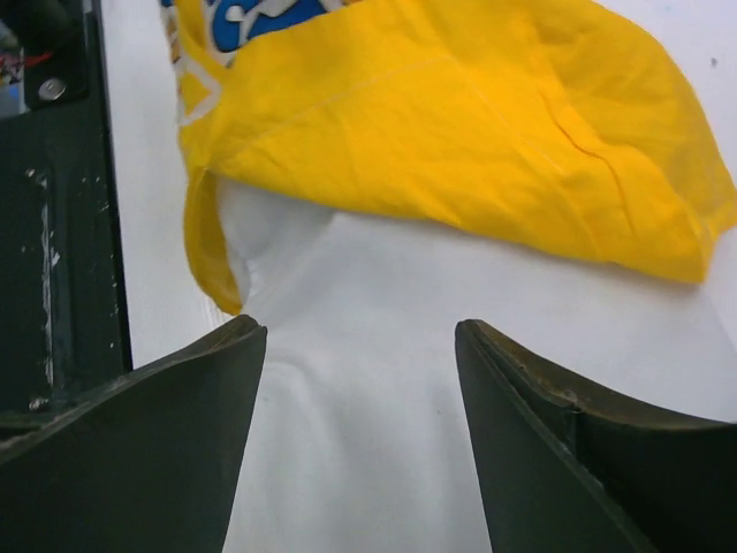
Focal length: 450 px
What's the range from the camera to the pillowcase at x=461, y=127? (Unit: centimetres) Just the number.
21.0
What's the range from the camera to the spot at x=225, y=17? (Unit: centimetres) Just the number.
26.4
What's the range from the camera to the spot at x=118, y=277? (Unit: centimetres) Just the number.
42.1
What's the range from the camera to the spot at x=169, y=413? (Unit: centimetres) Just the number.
8.0
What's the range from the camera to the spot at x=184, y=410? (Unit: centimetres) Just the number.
8.7
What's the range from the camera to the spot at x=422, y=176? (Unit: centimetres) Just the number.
20.3
